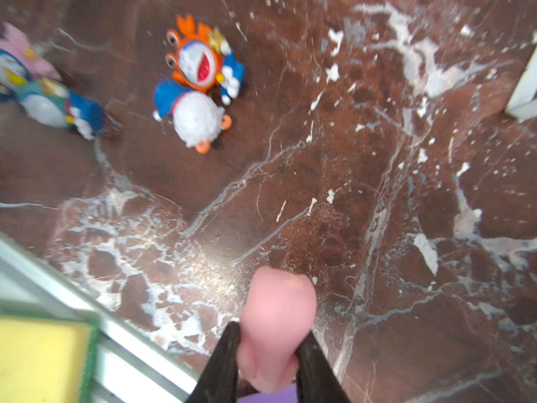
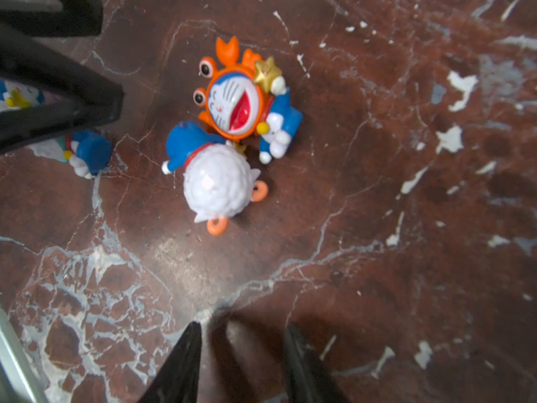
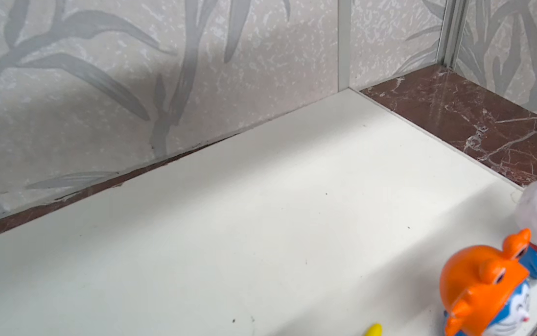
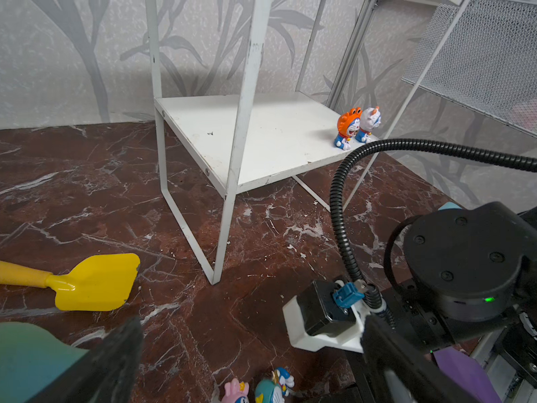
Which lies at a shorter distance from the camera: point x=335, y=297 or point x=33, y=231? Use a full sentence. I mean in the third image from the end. Between point x=33, y=231 and point x=335, y=297, the nearer to the camera turns out to be point x=335, y=297.
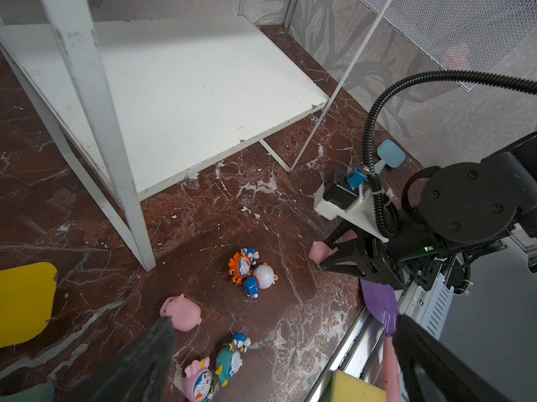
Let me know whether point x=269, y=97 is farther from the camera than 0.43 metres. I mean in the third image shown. Yes.
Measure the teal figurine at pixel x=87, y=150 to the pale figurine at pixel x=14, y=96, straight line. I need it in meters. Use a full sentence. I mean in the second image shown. From the teal figurine at pixel x=87, y=150 to the pale figurine at pixel x=14, y=96 it is 0.045 metres.
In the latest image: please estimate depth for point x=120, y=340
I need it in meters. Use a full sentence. The estimated depth of point x=120, y=340 from the camera is 0.263 metres.
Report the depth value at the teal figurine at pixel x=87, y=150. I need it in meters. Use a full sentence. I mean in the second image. The depth of the teal figurine at pixel x=87, y=150 is 0.107 metres.
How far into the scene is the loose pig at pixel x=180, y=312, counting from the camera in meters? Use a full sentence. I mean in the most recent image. Measured from the camera, the loose pig at pixel x=180, y=312 is 0.270 metres away.
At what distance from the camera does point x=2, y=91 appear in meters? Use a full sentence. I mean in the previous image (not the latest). Along the camera's viewing axis, point x=2, y=91 is 0.418 metres out.
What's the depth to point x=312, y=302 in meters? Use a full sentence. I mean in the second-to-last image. Point x=312, y=302 appears at a camera distance of 0.170 metres.
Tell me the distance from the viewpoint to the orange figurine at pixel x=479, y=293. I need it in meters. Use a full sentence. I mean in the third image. Looking through the camera, the orange figurine at pixel x=479, y=293 is about 0.083 metres away.
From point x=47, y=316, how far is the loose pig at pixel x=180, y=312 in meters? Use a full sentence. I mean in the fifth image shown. The distance of point x=47, y=316 from the loose pig at pixel x=180, y=312 is about 0.122 metres.
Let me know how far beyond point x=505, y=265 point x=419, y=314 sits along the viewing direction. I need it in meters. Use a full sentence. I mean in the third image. How much farther point x=419, y=314 is than point x=505, y=265 from the camera: 0.038 metres.
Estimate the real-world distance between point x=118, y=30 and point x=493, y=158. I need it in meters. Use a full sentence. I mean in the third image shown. The 3D distance between point x=118, y=30 and point x=493, y=158 comes to 0.516 metres.
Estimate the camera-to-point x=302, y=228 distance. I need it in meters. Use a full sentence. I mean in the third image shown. Point x=302, y=228 has a depth from the camera of 0.169 metres.
